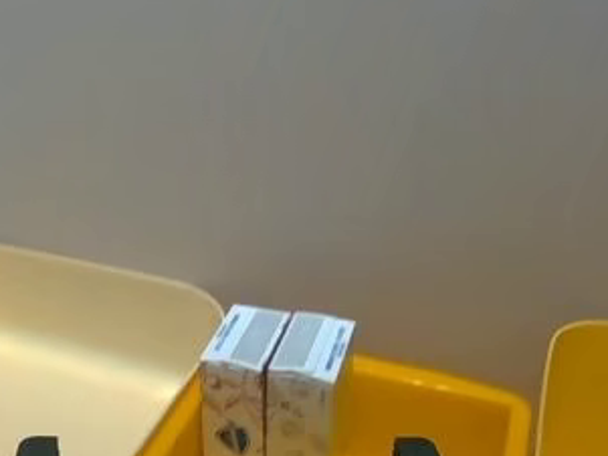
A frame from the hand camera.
**Question:** What depth does the camera see the cartons at 275,386 at? Reply in plain English.
**Answer:** The range from the camera to the cartons at 275,386 is 40.8 centimetres.

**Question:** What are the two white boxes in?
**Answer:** The two white boxes are in a yellow-orange bin.

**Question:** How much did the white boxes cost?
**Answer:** I can't tell the price of the white boxes from the photo.

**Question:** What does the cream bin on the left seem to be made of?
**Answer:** Plastic

